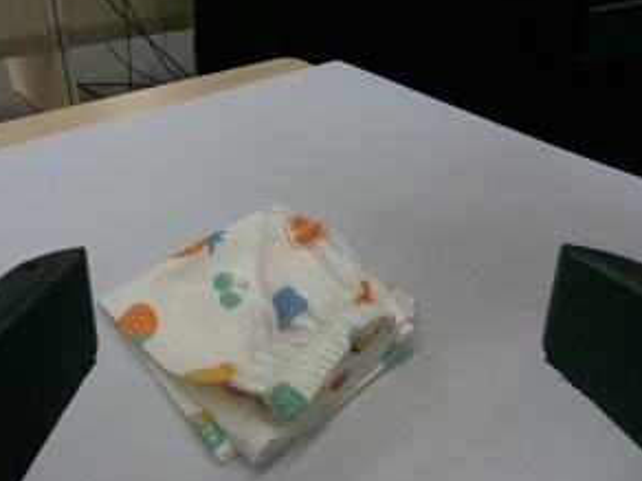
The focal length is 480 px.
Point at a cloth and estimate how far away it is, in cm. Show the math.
Position in the image: (260, 321)
Endpoints: (168, 392), (353, 250)
Size in the image = sqrt((353 - 168)^2 + (392 - 250)^2) = 233 px
Actual size ≈ 13.9 cm
Distance = focal length * actual size / size in the image = 480 * 13.9 / 233 = 28.6 cm
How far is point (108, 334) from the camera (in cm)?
27.5
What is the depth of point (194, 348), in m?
0.261
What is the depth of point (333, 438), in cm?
23.6
